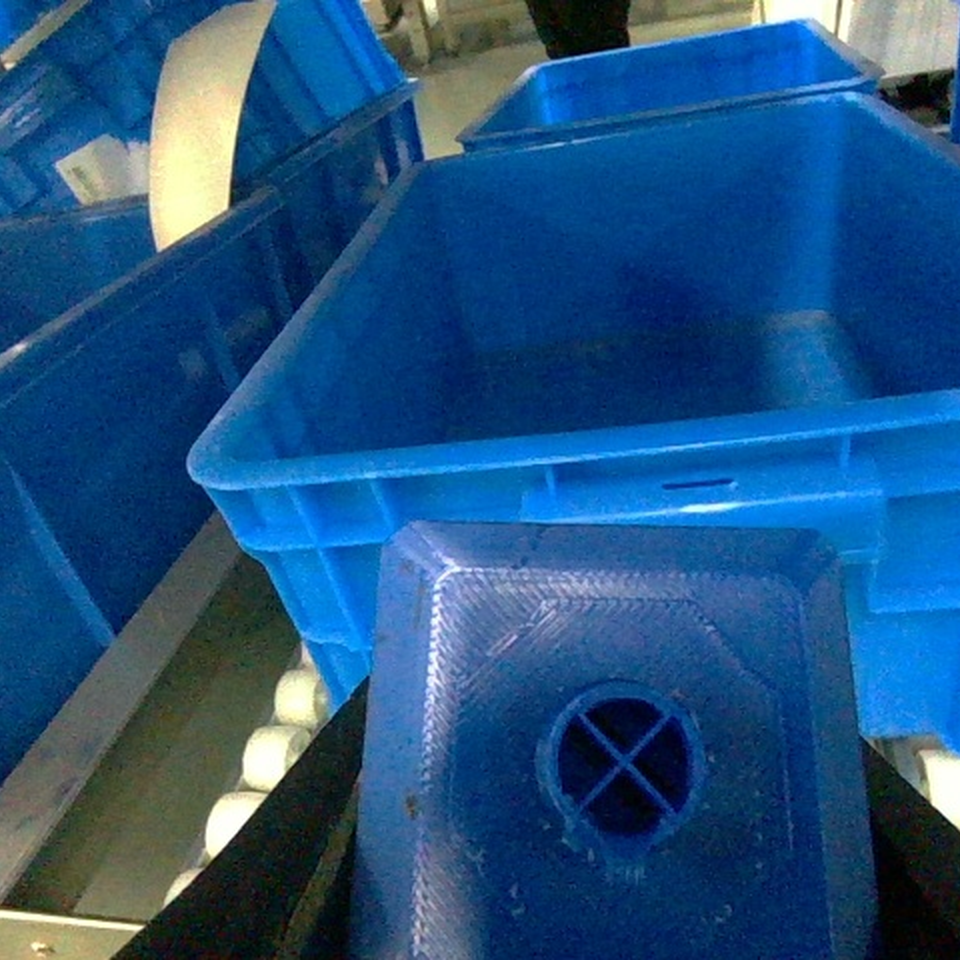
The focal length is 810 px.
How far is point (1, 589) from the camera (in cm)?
36.9
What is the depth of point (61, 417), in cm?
40.6
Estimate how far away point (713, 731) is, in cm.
6.4
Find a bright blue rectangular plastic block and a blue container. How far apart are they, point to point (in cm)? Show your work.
Bright blue rectangular plastic block: at (41, 409), depth ≈ 39.4 cm
Blue container: at (615, 755), depth ≈ 6.5 cm
Offset across the image ≈ 25.3 cm
Depth offset = 39.4 − 6.5 = 32.9 cm
Distance = √(offset across the image² + depth offset²) = √(25.3² + 32.9²) = 41.5 cm
